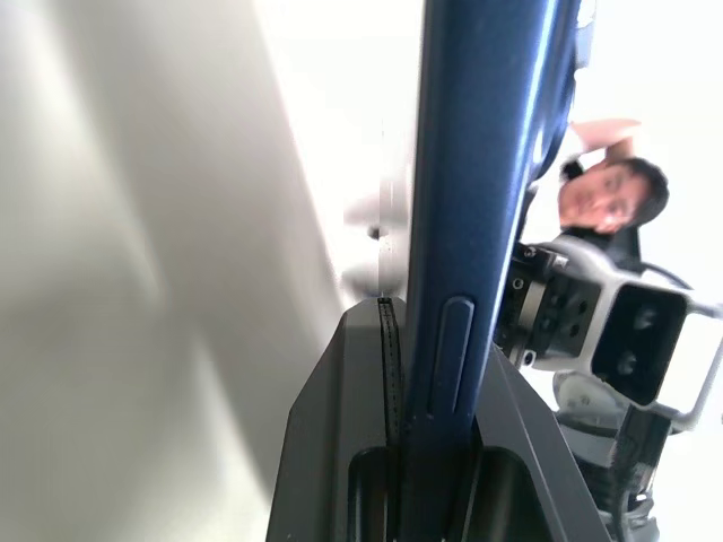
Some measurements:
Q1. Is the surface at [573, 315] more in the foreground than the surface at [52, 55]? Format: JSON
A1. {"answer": false}

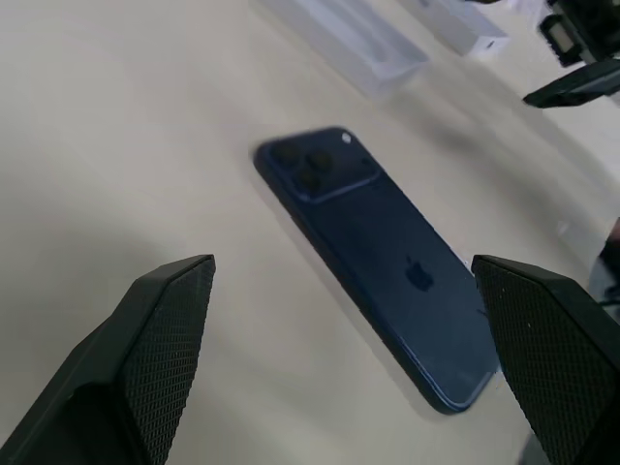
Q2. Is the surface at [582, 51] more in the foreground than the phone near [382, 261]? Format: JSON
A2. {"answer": false}

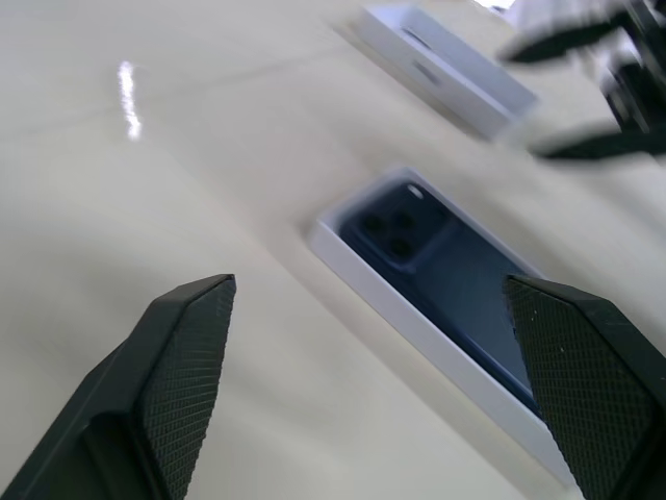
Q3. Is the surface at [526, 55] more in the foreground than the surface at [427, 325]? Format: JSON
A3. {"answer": false}

